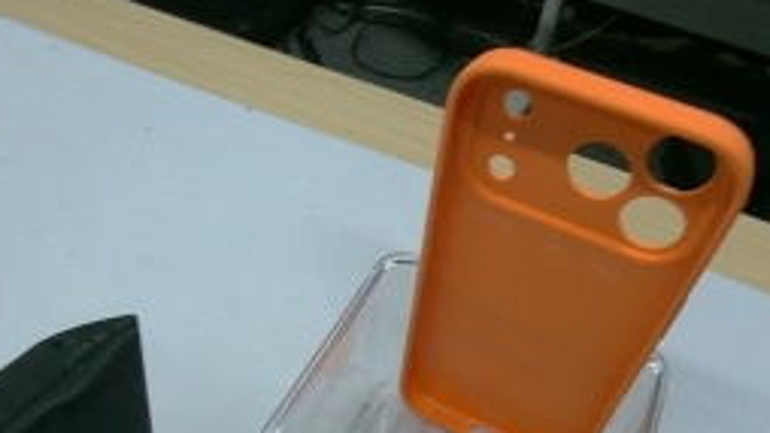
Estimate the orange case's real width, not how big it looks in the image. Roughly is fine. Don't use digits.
Seventy-five millimetres
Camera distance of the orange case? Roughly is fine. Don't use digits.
One hundred ninety-nine millimetres
